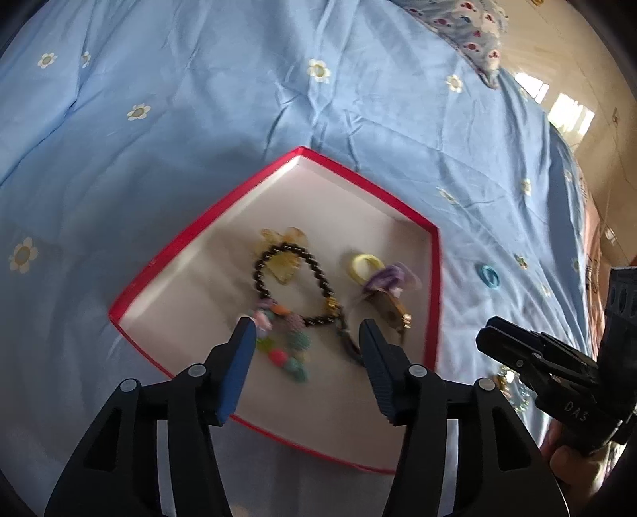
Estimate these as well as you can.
The spot at pixel (222, 436) appears at a camera distance of 114mm.
In camera coordinates, the spot at pixel (325, 373) has a depth of 159mm.
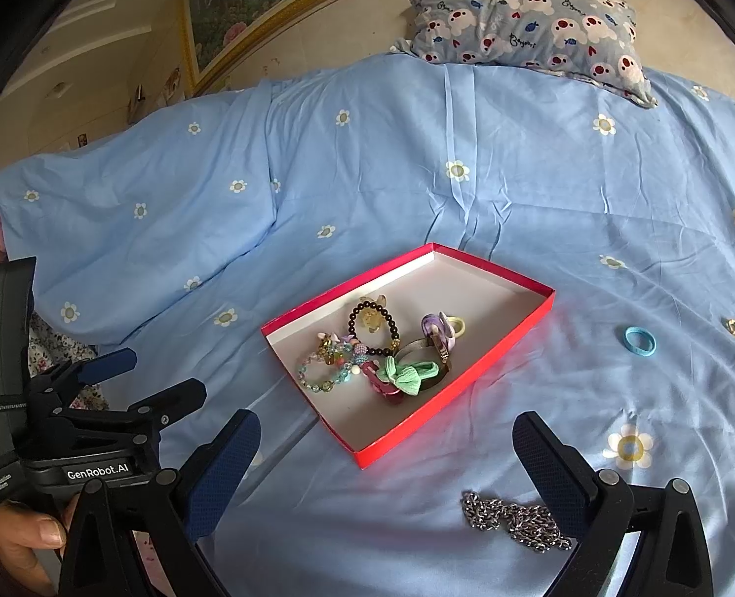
The spot at pixel (326, 467) appears at a camera distance of 211mm.
In camera coordinates, the spot at pixel (411, 80) has a depth of 539mm.
